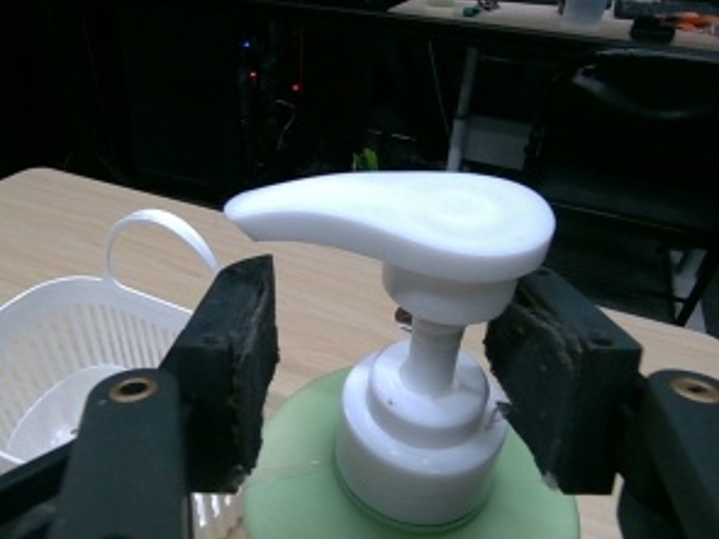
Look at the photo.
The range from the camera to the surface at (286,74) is 205 centimetres.
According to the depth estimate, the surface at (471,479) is 9 centimetres from the camera.
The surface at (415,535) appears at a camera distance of 11 centimetres.
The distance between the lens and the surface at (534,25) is 107 centimetres.
